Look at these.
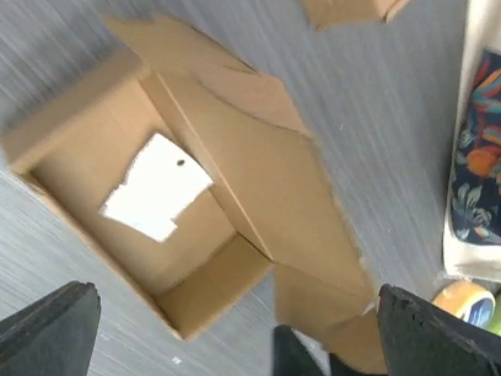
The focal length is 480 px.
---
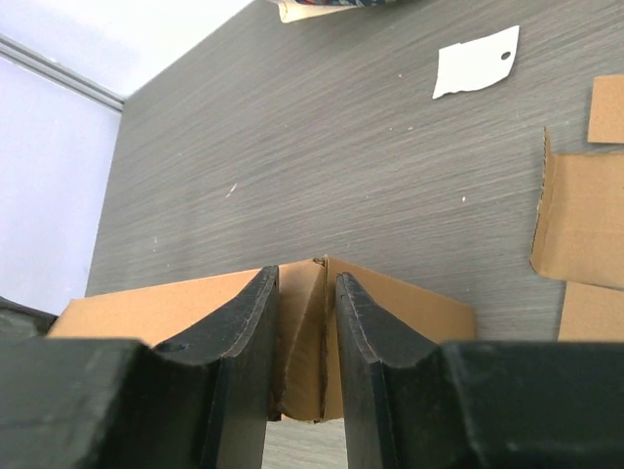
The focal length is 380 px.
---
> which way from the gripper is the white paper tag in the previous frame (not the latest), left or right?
Left
